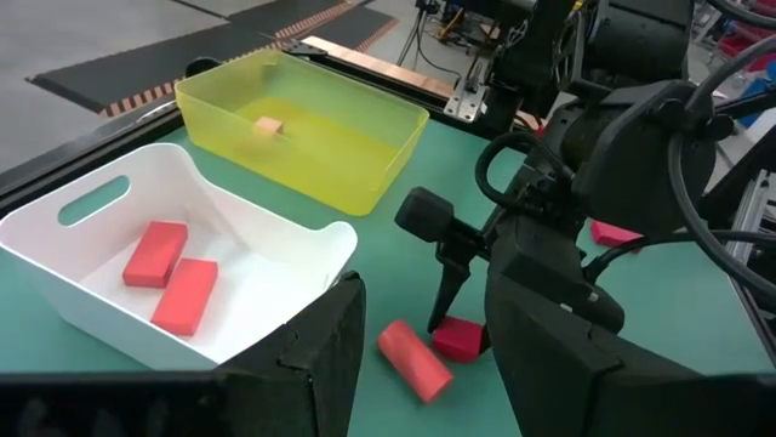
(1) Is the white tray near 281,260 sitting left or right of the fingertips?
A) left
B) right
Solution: A
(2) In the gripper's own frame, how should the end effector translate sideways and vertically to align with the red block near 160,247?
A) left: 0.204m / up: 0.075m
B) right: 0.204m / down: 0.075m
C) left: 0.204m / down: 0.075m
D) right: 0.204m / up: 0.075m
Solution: C
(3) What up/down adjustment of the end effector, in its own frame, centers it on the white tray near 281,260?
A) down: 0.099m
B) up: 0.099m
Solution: A
